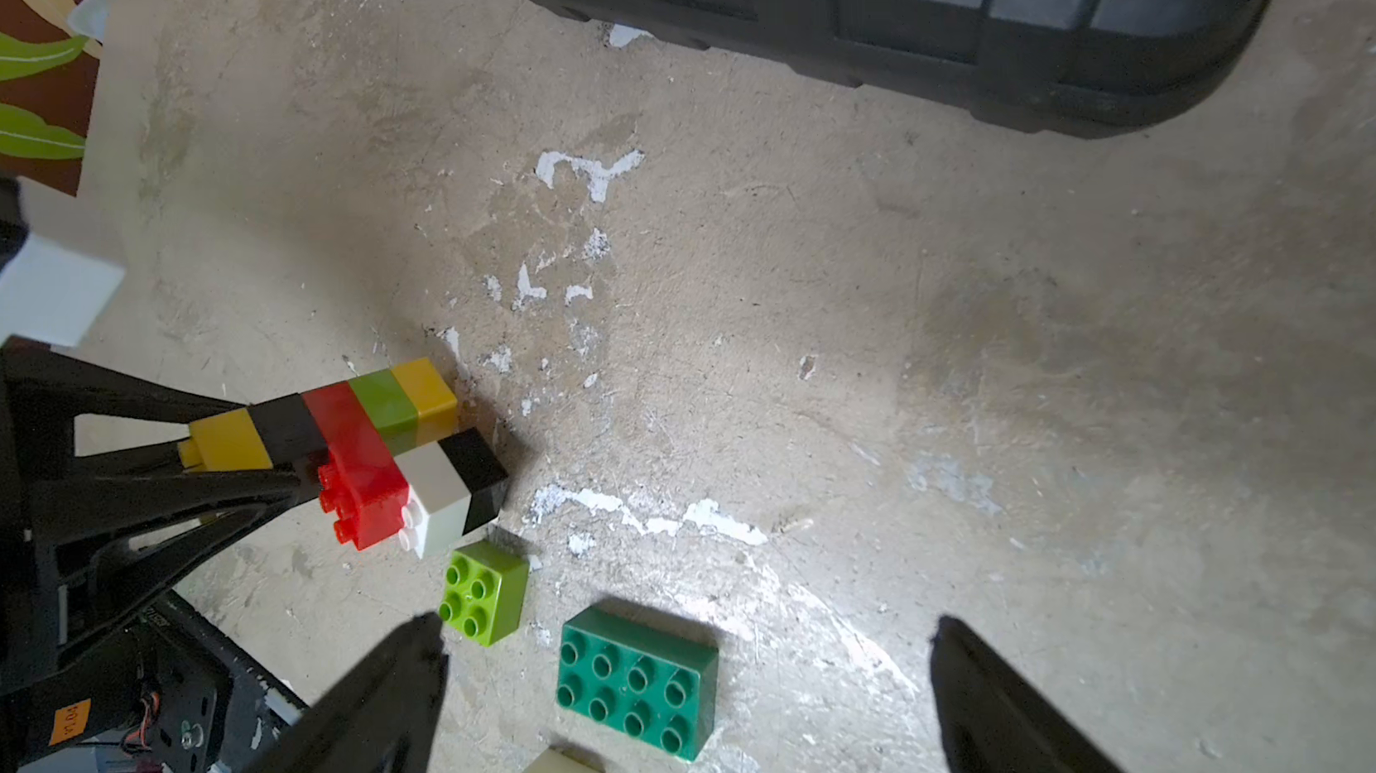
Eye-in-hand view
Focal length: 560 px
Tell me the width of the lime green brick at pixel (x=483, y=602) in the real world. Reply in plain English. I'd estimate 3.6 cm.
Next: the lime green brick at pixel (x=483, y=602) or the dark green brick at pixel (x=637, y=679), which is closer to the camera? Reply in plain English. The dark green brick is closer.
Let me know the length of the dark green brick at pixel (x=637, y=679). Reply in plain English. Probably 6.5 cm.
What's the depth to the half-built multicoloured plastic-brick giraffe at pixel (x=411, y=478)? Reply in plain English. Roughly 23.8 cm.
